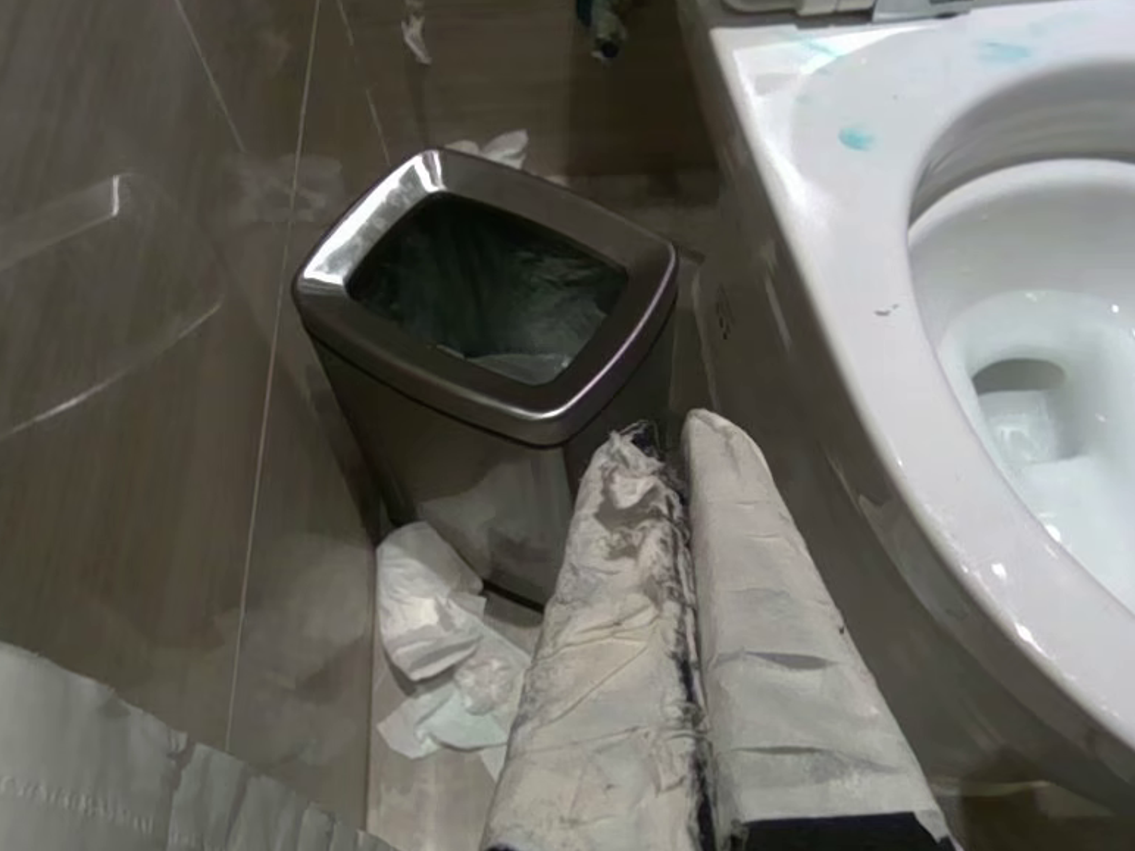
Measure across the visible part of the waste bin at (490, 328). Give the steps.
Real size: about 29.2 cm
Endpoints: (384, 496), (575, 195)
Size in pixels = sqrt((575 - 384)^2 + (496 - 195)^2) = 356 px
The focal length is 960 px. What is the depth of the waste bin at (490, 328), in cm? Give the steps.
Depth = focal length * real size / size in pixels = 960 * 29.2 / 356 = 78.7 cm
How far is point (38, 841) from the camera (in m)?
0.17
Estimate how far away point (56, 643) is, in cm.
35.0
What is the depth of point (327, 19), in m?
0.93
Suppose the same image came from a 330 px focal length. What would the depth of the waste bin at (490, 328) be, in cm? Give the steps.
Depth = focal length * real size / size in pixels = 330 * 29.2 / 356 = 27.1 cm
